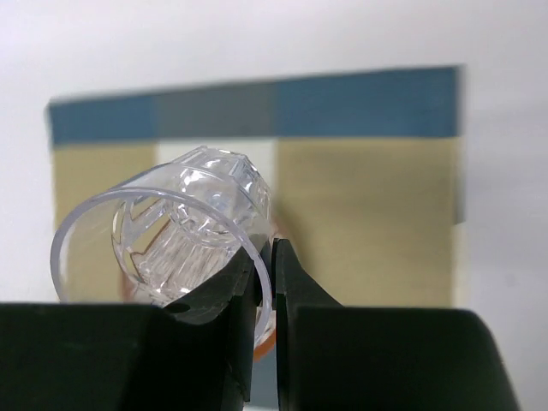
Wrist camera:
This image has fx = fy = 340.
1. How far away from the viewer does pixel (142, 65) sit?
Approximately 380 millimeters
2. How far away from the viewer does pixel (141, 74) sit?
Approximately 381 millimeters
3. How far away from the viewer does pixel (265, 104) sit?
Approximately 353 millimeters
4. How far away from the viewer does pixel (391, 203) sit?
Approximately 336 millimeters
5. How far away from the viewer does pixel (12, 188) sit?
Approximately 434 millimeters
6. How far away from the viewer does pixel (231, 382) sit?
Approximately 63 millimeters
